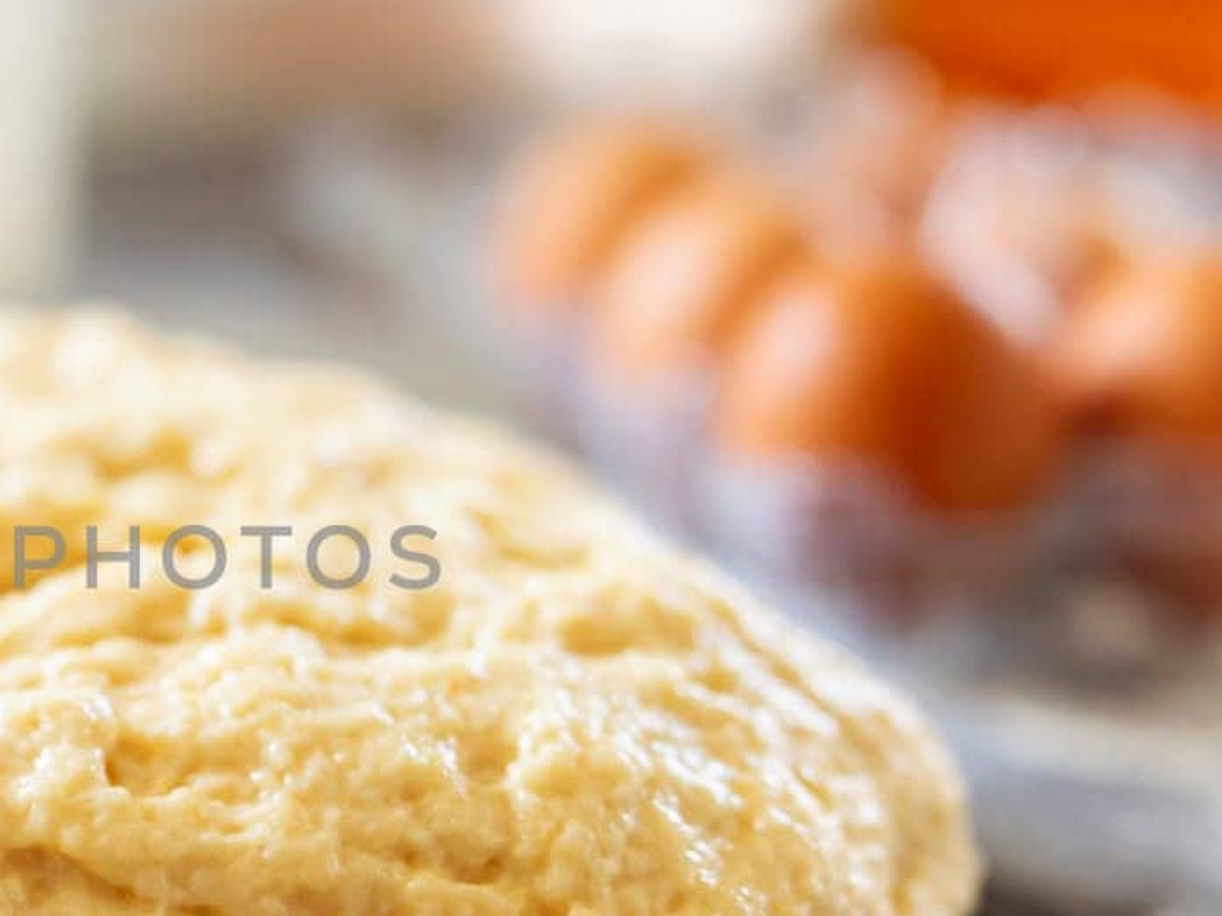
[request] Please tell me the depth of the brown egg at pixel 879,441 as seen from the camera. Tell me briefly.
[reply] 24.0 inches from the camera.
